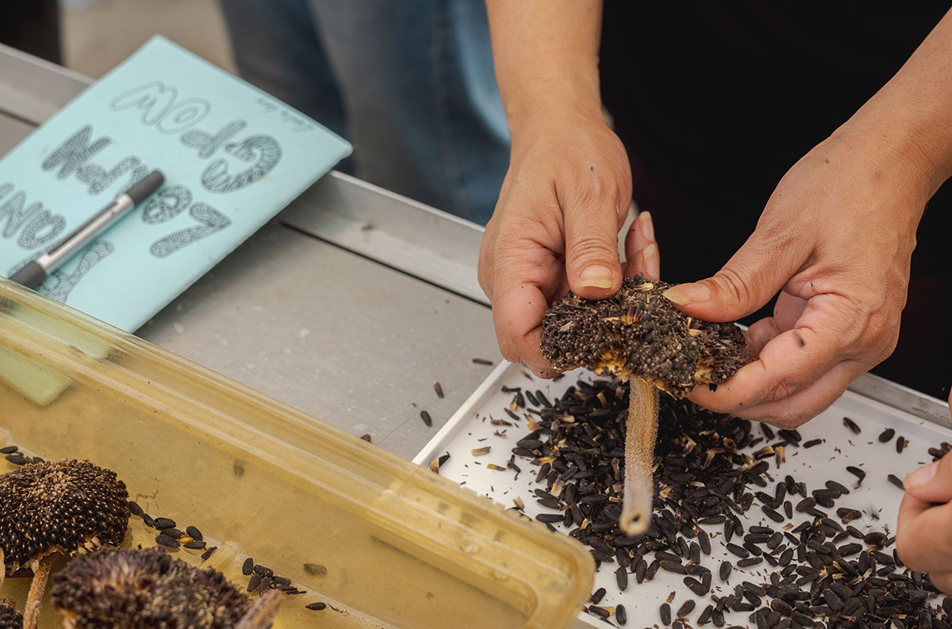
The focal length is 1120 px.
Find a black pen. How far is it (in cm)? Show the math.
Position in the image: (86, 232)
Edges: (19, 282), (162, 176)
Span in the image = sqrt((162 - 19)**2 + (282 - 176)**2) = 178 px
Physical span ~ 12.5 cm
Depth = focal length * physical span / span in the image = 1120 * 12.5 / 178 = 78.7 cm
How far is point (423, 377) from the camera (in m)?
0.734
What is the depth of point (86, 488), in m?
0.588
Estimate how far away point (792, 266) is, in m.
0.616
